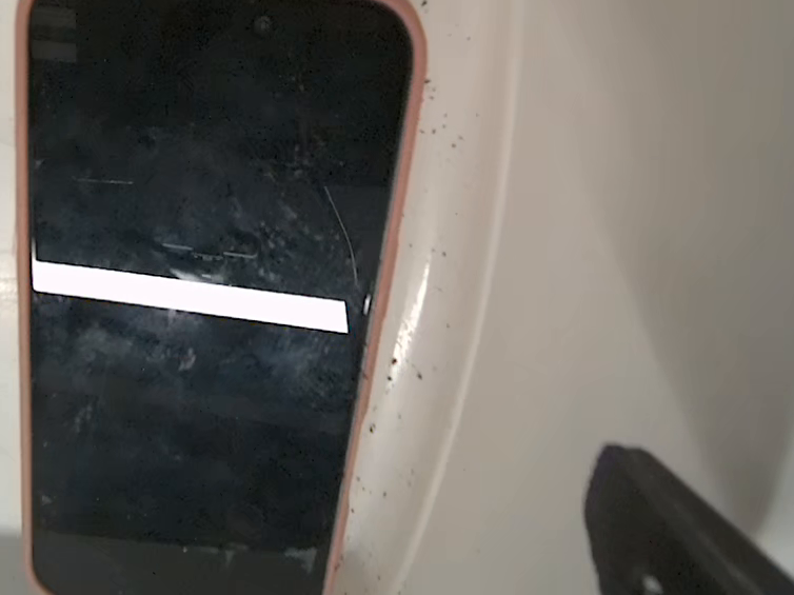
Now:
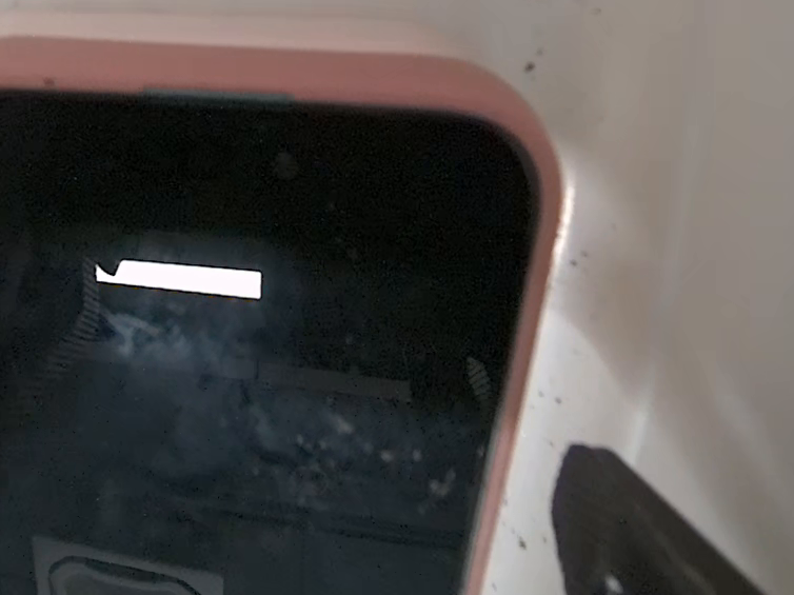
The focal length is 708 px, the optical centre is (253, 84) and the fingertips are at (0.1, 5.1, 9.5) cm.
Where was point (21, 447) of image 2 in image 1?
[74, 230]
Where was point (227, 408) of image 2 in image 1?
[216, 198]
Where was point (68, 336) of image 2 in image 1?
[116, 143]
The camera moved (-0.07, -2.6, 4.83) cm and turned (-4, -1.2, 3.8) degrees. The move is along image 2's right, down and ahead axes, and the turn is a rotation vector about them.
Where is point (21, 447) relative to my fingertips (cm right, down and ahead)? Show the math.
Same point in image 1: (74, 230)
Lens distortion: small
Without the rotation = (74, 230) rotated by (4, 1.2, -3.8) degrees = (100, 189)
Parallax in y = 189 - 447 = -258 px
Pixels from centre = 189 - 84 = 105 px
Depth = (focal length * move down - pixels from centre * move ahead) / parallax = (708 * (-2.6) - 105 * 4.83) / (-258) = (-1840.8 - 507.15) / (-258) = -2347.95 / (-258) = 9.1 cm
Right of the camera ~ -3.0 cm
Down from the camera ~ 4.4 cm
From the fingertips = (right, down, depth) - fingertips = (-3.0, 4.4, 9.1) - (0.1, 5.1, 9.5) = (-3.1, -0.7, -0.4) cm
Between the fingers? maybe
